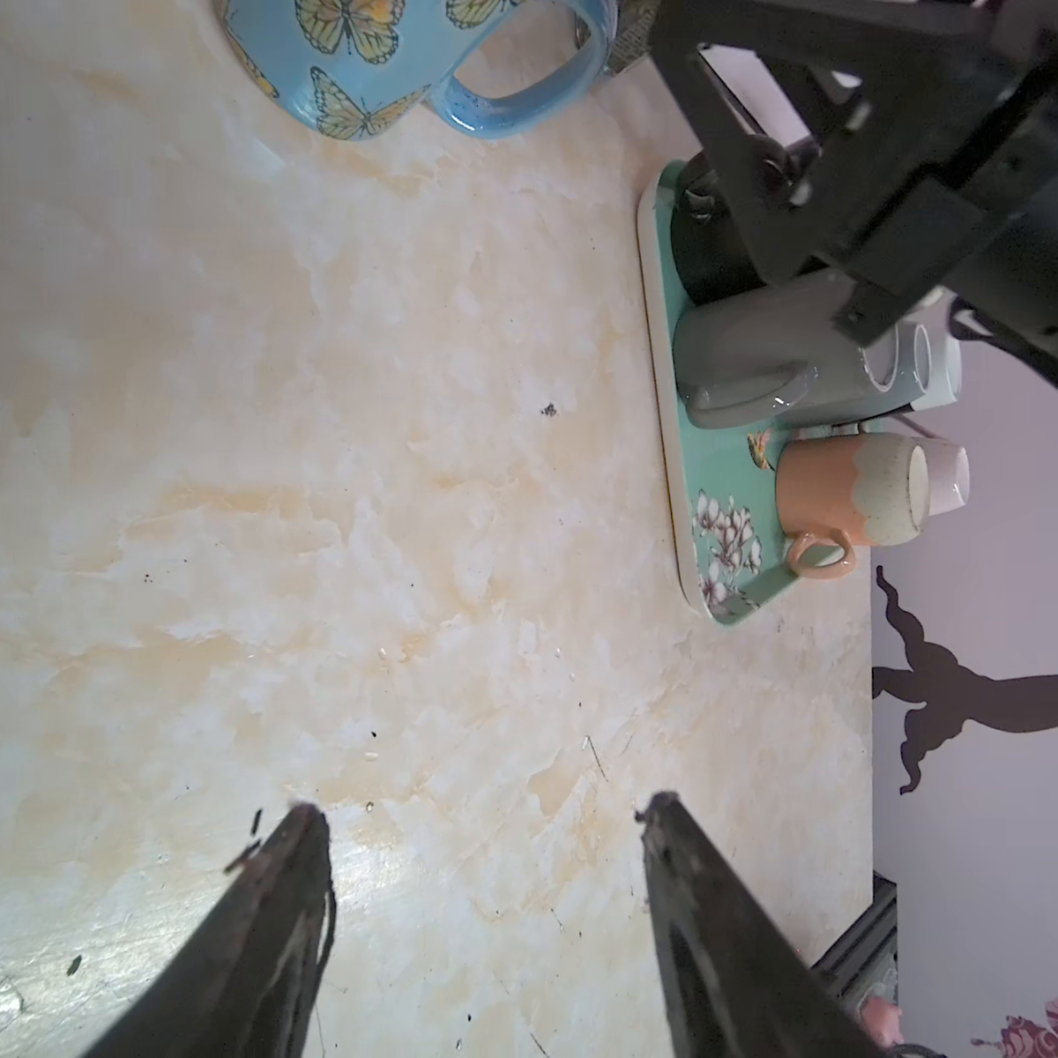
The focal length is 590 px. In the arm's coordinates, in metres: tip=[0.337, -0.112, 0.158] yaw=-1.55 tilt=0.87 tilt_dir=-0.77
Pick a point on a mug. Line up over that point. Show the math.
Mug: pixel (344, 60)
Where the gripper would land: (196, 696)
Gap right in the image ≈ 0.023 m
Gap up in the image ≈ 0.204 m
Image right, in the arm's axes = (cos(yaw), sin(yaw)) = (cos(-1.55), sin(-1.55)) = (0.021, -1.000)
Image up, in the arm's axes = (-sin(yaw), cos(yaw)) = (1.000, 0.021)
Move = gap right * image right + gap up * image up = 0.023 * (0.021, -1.000) + 0.204 * (1.000, 0.021) = (0.204, -0.019) m
Goal = tip + move = (0.337, -0.112) + (0.204, -0.019) = (0.541, -0.131) m
Distance to move = sqrt(0.204^2 + (-0.019)^2) = 0.205 m
Lined up to begin with (within 0.02 m)? 0.205 >= 0.02, so no
